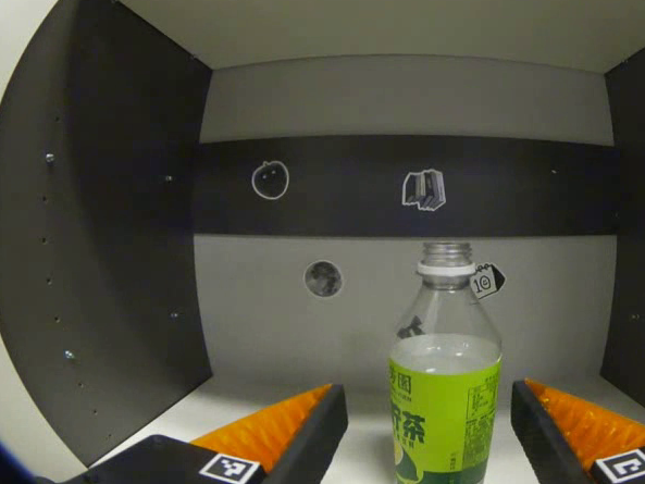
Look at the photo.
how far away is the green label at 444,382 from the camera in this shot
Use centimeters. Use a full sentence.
Relative to the camera, the green label at 444,382 sits at a depth of 14.6 cm.
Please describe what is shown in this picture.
The picture shows a gripper with orange and black fingers positioned around an uncapped, partly filled clear bottle with a green label, inside a compartment with dark side walls and several stickers on its light back wall and the dark band across it.
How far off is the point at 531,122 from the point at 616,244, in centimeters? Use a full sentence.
A straight line from the point at 616,244 to the point at 531,122 would be 19.2 cm long.
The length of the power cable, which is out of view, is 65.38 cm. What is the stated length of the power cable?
The stated length of the power cable is 65.38 cm.
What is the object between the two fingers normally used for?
It is normally used for holding and serving a drink.
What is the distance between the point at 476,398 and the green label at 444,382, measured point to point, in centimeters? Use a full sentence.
Taking depth into account, the point at 476,398 and the green label at 444,382 are 2.3 cm apart.
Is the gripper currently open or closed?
The gripper is open.
